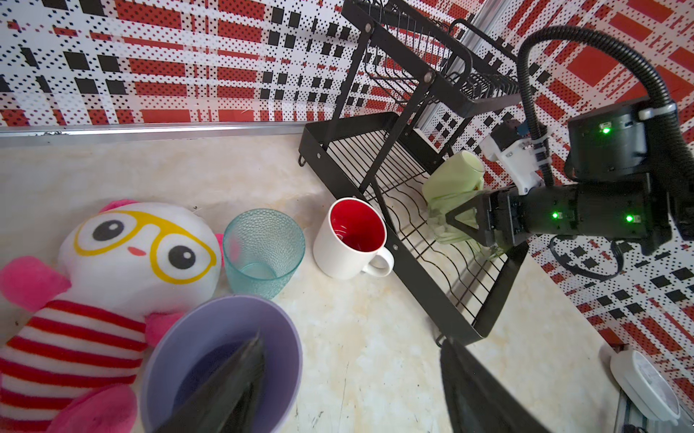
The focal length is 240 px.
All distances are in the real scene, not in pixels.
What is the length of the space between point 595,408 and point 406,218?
0.43 meters

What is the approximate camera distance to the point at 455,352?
0.270 feet

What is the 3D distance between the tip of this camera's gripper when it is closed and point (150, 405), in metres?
0.12

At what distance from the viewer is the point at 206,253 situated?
0.24 m

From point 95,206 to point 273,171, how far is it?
0.23 meters

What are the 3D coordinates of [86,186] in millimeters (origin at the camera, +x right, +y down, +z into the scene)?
(-320, -31, 293)

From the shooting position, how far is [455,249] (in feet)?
1.62

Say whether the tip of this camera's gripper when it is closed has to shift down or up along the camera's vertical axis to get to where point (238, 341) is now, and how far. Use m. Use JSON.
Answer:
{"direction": "down", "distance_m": 0.046}

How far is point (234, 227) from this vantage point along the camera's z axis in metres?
0.24

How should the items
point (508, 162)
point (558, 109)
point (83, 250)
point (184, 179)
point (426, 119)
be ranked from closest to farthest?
1. point (83, 250)
2. point (508, 162)
3. point (184, 179)
4. point (558, 109)
5. point (426, 119)

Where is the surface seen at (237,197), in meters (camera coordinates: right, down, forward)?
(-0.172, -0.024, 0.369)

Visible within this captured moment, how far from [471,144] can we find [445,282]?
0.47m

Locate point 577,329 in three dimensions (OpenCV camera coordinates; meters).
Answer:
(0.474, 0.227, 0.507)

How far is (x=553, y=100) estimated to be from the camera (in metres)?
0.56

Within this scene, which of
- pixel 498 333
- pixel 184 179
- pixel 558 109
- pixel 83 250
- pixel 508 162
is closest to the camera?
pixel 83 250

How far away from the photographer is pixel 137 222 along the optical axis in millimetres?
214

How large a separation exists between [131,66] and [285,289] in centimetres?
37.1

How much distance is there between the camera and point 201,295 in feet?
0.78

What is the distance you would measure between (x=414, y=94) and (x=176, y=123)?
40.5 cm

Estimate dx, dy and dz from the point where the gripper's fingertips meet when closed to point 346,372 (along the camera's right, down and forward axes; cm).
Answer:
(-0.6, 12.7, 19.6)

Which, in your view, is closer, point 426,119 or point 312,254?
point 312,254

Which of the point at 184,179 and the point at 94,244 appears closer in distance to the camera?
the point at 94,244

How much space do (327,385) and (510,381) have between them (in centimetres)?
29.3

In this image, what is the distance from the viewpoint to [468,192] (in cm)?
43.1

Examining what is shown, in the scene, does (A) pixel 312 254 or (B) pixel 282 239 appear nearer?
(B) pixel 282 239

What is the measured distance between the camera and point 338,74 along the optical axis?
552mm

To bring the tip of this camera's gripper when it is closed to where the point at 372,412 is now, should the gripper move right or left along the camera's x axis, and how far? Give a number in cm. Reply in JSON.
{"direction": "right", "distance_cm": 2.5}
